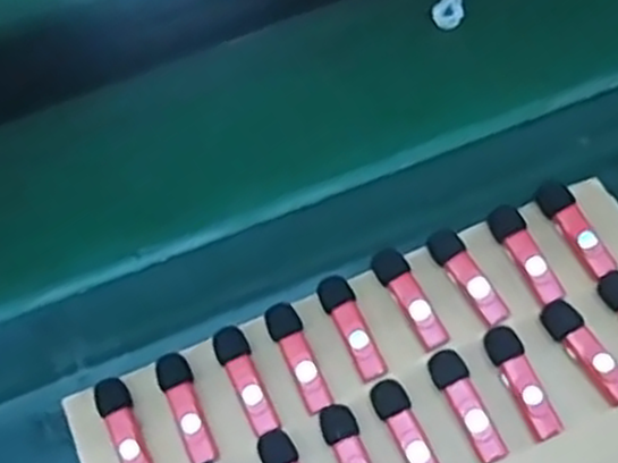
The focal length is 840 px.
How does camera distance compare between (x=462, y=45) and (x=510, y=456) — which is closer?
(x=510, y=456)

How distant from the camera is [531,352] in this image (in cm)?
48.4

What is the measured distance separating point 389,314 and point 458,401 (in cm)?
6.5

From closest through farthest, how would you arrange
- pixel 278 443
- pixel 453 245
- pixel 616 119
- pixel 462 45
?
pixel 278 443, pixel 453 245, pixel 616 119, pixel 462 45

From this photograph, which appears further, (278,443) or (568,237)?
(568,237)

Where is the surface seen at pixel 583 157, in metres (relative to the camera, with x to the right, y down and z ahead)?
(0.175, -0.047, 0.542)

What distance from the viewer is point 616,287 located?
48.6cm

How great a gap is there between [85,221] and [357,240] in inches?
7.19

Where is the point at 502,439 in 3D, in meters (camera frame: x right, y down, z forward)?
(0.107, 0.115, 0.463)

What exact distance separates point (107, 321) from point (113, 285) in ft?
0.087

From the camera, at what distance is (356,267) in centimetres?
50.5

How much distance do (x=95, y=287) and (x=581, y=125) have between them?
331 millimetres

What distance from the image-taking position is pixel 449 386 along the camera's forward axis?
46.5cm

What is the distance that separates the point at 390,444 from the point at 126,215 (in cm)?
23.4

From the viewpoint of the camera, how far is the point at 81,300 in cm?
51.2

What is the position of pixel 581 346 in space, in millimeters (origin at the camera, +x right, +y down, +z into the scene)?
(152, 65, 472)

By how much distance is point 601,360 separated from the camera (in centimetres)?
46.2

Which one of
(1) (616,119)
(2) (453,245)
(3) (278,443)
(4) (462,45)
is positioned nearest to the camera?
(3) (278,443)

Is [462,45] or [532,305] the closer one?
[532,305]

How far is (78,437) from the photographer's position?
18.29 inches

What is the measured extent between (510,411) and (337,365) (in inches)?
3.91

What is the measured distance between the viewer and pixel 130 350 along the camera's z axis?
0.498 metres

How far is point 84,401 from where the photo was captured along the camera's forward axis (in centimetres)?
46.8
